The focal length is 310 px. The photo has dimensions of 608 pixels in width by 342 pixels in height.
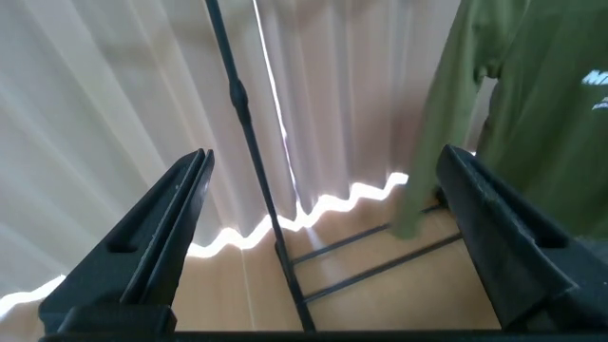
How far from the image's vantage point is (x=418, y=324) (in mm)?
1008

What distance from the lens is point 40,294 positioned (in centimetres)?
119.1

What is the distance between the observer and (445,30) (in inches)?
35.56

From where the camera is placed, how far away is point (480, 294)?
1.056m

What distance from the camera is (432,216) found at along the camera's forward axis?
4.187ft
